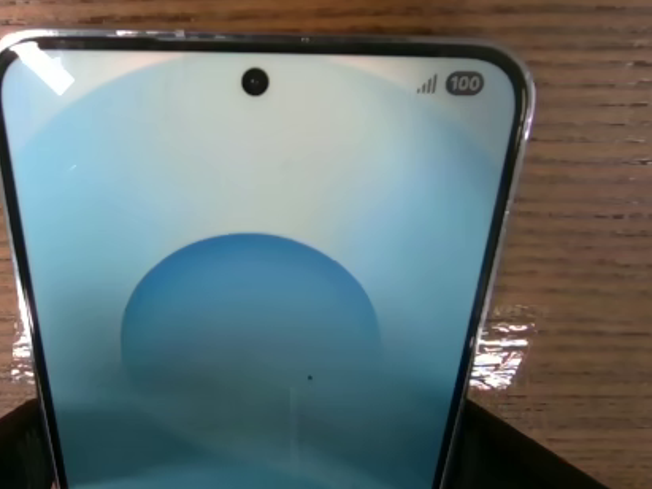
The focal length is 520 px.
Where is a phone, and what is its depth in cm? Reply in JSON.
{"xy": [259, 178], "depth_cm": 6.9}
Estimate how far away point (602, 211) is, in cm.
8.1
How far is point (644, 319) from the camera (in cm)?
8.9
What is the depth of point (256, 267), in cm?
7.3
